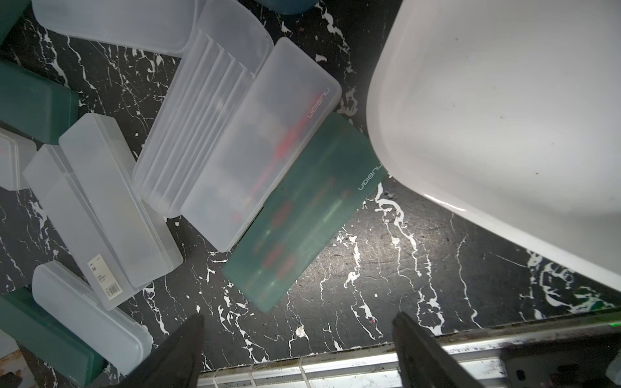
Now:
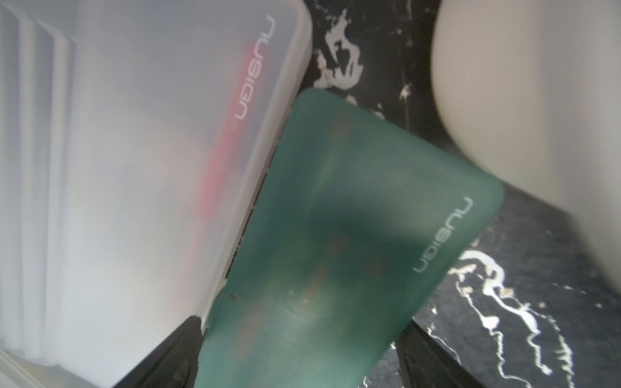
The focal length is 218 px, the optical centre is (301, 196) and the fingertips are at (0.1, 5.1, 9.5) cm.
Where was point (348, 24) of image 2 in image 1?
[355, 91]
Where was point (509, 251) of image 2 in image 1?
[407, 206]
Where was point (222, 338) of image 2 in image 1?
[271, 209]
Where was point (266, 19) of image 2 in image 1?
[326, 88]
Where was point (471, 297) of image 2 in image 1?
[388, 225]
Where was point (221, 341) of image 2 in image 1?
[271, 211]
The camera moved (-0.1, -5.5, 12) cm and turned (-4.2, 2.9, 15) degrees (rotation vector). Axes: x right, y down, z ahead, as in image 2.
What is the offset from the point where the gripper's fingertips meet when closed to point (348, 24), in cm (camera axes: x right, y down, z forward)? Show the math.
Match in image 1: (355, 91)
Lens distortion: small, but non-square pixels can throw off triangulation
Depth by eye ~ 7.8 cm
Right of the camera ~ 1.7 cm
Down from the camera ~ -5.7 cm
From the fingertips = (right, down, depth) - fingertips = (1.7, -5.7, 7.8) - (0.1, 5.1, 9.5) = (1.6, -10.8, -1.7) cm
Between the fingers? no
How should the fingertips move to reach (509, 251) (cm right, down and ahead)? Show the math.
Match in image 1: (407, 206)
Lens distortion: small
Without the rotation = (407, 206) rotated by (4.2, -2.9, -15) degrees = (391, 164)
Parallax in x = 391 - 509 = -118 px
Pixels from centre = 391 - 301 = 90 px
Depth = (focal length * move right - pixels from centre * move ahead) / parallax = (218 * (-0.1) - 90 * 12) / (-118) = (-21.8 - 1080) / (-118) = -1101.8 / (-118) = 9.3 cm
Right of the camera ~ 9.0 cm
Down from the camera ~ 2.2 cm
From the fingertips = (right, down, depth) - fingertips = (9.0, 2.2, 9.3) - (0.1, 5.1, 9.5) = (8.9, -2.9, -0.2) cm
Between the fingers? no
